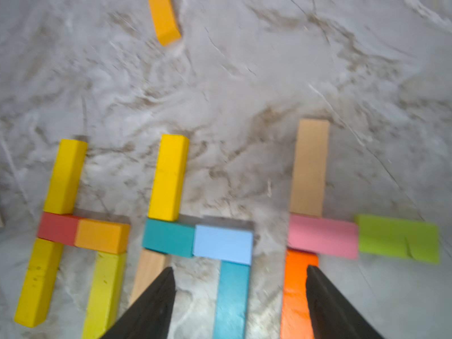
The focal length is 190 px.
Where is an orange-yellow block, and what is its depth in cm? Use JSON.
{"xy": [99, 236], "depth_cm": 21.9}
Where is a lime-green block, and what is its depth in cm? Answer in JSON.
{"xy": [408, 239], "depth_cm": 16.1}
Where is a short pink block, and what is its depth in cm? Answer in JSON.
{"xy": [328, 237], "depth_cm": 17.3}
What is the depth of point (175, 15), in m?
0.269
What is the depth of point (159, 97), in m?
0.252
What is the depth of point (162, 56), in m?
0.262
